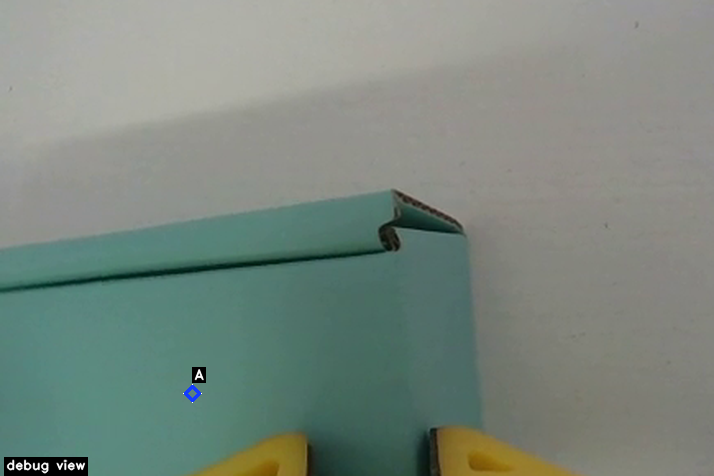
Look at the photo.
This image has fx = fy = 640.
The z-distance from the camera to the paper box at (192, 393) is 3.7 inches.
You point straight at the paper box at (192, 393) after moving 1.1 inches left and 0.4 inches up.
